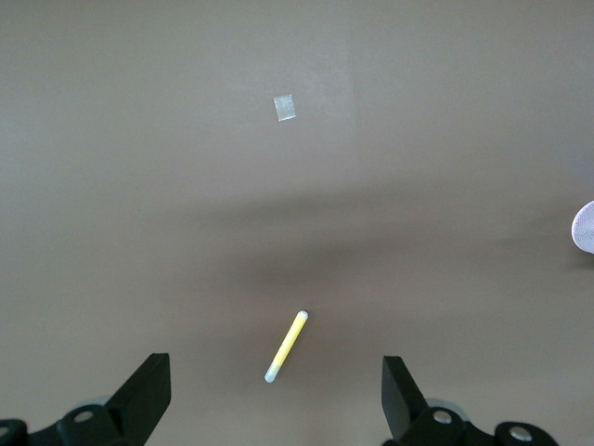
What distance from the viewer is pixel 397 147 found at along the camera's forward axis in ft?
1.595

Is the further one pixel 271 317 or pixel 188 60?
pixel 271 317

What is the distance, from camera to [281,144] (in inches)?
19.17

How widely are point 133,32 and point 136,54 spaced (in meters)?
0.025

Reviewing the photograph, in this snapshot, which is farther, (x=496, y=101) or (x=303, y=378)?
(x=303, y=378)

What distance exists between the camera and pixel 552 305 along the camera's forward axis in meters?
0.542

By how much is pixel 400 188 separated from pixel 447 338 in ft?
0.828

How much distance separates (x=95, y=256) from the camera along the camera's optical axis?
1.742ft

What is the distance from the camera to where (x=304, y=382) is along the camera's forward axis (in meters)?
0.581

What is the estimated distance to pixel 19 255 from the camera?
532 mm

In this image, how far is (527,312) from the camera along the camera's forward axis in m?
0.546

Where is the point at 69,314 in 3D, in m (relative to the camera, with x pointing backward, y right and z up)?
(-0.556, -0.360, -0.136)

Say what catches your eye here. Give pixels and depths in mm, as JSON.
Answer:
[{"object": "yellow pen", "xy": [285, 346], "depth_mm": 554}]

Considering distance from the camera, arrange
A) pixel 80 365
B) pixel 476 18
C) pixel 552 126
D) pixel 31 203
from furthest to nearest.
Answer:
1. pixel 80 365
2. pixel 31 203
3. pixel 552 126
4. pixel 476 18

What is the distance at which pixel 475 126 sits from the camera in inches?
18.80

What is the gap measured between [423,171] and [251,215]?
24.6cm

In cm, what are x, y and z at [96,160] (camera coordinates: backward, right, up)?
(-49.5, -28.1, 9.2)

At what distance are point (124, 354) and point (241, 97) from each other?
439 mm
